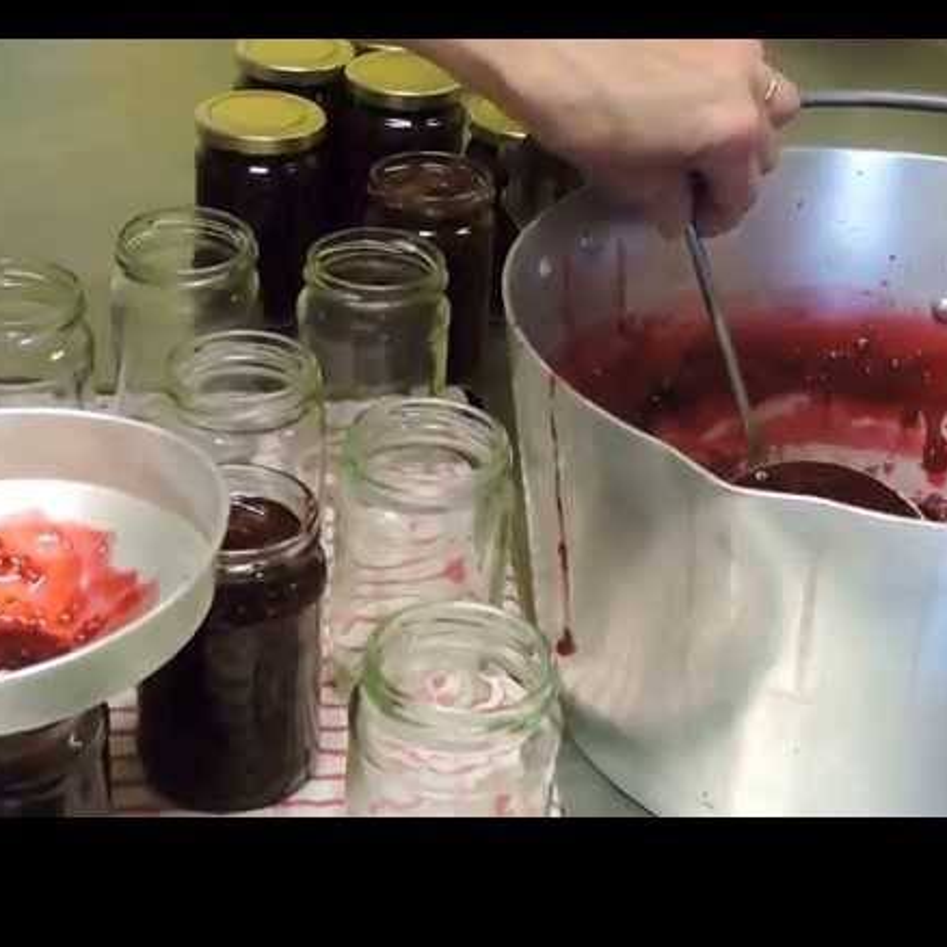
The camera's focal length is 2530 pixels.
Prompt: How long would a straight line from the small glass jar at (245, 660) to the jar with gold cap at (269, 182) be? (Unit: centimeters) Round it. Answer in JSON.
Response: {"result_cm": 35}

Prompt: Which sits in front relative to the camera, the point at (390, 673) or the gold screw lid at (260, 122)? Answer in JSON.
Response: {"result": "point at (390, 673)"}

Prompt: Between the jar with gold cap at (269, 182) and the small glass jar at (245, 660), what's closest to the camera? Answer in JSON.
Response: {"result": "small glass jar"}

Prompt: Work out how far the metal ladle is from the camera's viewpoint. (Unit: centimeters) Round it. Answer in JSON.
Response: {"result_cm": 118}

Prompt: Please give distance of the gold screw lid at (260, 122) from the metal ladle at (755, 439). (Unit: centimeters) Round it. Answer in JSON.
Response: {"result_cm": 31}

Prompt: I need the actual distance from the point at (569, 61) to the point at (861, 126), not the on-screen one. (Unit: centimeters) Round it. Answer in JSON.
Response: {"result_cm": 51}

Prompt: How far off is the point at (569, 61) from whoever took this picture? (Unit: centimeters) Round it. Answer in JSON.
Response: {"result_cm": 102}

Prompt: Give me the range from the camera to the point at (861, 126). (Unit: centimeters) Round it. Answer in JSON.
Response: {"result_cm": 149}

